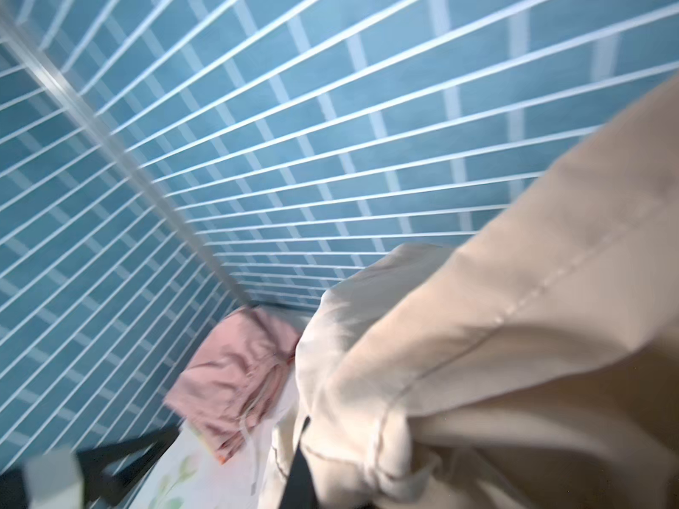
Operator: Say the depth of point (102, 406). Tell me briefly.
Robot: 62.1 centimetres or so.
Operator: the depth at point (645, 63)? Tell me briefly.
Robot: About 26.9 centimetres.
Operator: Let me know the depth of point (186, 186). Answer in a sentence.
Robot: It's roughly 66.8 centimetres from the lens.
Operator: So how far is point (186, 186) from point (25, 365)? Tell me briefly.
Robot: roughly 46.4 centimetres
